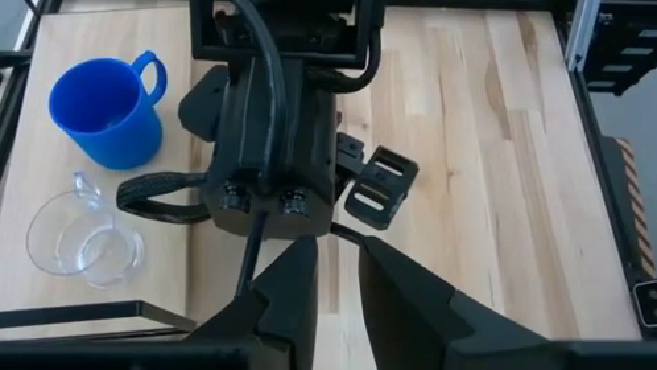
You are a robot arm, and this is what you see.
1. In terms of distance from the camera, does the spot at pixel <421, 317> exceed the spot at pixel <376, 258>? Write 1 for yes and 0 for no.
0
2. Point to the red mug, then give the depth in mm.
Not in view
